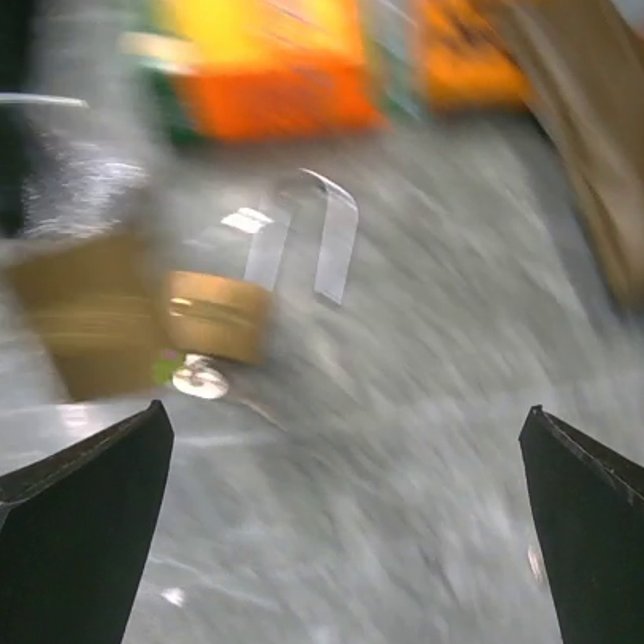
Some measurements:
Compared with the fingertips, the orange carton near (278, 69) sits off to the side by 4.4 centimetres left.
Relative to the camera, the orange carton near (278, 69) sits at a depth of 33.5 centimetres.
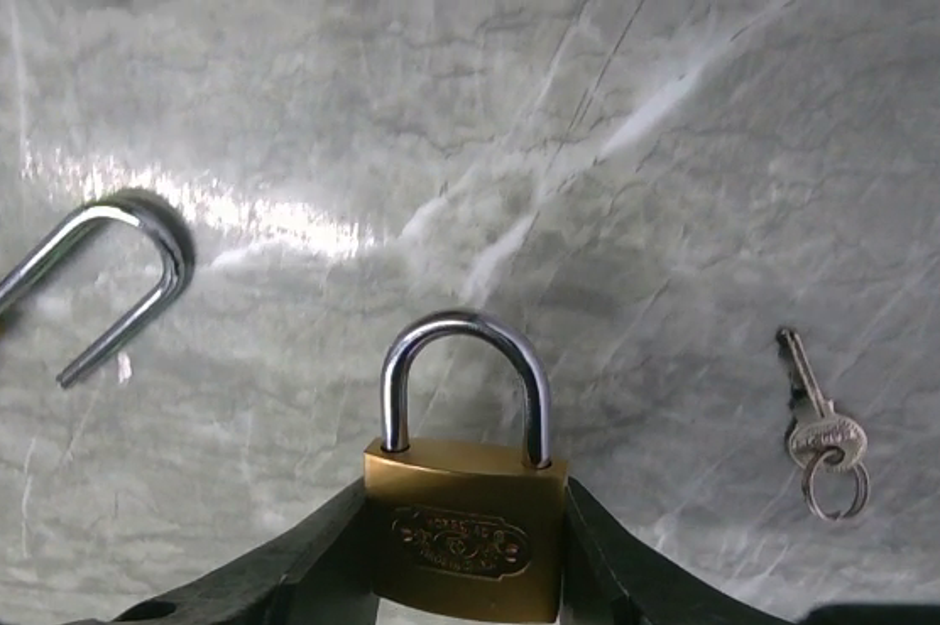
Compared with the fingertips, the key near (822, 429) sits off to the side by 7.4 centimetres right.
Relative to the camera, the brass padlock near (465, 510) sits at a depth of 11.9 centimetres.
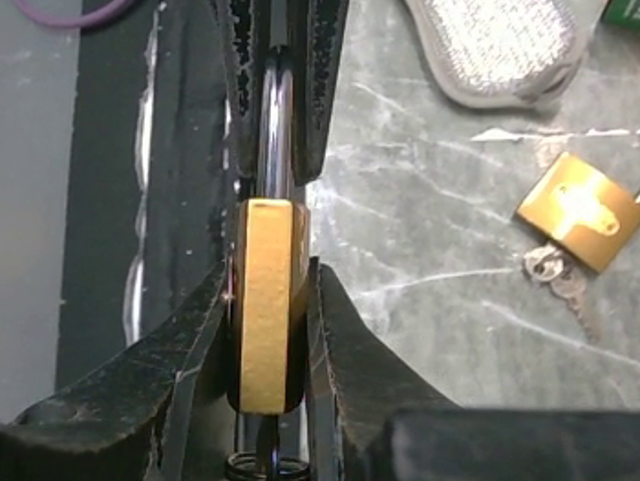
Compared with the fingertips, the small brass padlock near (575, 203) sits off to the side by 15.5 centimetres right.
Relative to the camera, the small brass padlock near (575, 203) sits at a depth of 39.3 centimetres.
